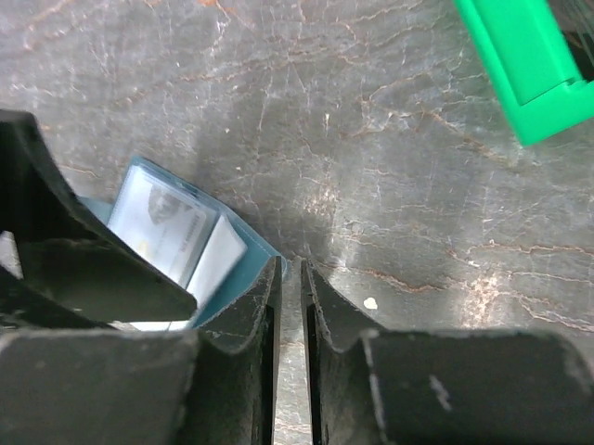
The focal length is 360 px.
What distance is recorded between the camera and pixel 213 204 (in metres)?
0.230

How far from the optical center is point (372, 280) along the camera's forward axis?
19.6cm

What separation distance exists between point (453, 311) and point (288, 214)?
10.2 centimetres

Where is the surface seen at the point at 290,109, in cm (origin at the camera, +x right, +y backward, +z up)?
(-0.3, -21.4, 6.7)

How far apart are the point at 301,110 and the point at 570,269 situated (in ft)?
0.513

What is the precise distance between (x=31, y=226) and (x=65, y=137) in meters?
0.164

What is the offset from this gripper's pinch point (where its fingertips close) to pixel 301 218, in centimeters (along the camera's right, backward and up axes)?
(0.5, -6.2, 2.1)

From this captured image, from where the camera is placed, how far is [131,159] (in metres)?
0.260

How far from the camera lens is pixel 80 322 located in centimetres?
12.1

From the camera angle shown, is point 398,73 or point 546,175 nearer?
point 546,175

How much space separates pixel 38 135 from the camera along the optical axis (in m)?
0.152

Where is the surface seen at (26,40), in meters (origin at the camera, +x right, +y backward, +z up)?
(-0.227, -0.304, 0.155)

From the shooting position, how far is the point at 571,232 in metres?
0.162

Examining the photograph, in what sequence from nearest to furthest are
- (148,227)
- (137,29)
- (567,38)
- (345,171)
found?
1. (567,38)
2. (345,171)
3. (148,227)
4. (137,29)

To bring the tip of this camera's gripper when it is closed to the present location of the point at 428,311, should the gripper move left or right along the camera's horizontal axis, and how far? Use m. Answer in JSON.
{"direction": "right", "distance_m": 0.070}

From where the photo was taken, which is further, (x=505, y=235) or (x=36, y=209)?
(x=505, y=235)

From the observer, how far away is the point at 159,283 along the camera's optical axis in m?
0.182

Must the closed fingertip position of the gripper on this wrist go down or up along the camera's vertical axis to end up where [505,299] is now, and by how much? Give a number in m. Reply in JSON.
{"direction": "down", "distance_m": 0.019}

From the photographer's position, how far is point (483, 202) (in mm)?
176

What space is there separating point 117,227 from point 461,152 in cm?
21.7

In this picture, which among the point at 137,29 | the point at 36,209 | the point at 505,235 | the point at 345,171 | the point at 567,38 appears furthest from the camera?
the point at 137,29

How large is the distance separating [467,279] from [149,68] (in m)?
0.244

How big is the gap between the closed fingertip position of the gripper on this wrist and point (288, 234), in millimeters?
66

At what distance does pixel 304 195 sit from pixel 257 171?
0.112 ft

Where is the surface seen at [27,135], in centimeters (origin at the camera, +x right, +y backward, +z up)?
(-10.8, -14.5, 3.5)

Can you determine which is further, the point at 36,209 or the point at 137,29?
the point at 137,29

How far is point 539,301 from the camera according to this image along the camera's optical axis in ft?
0.547
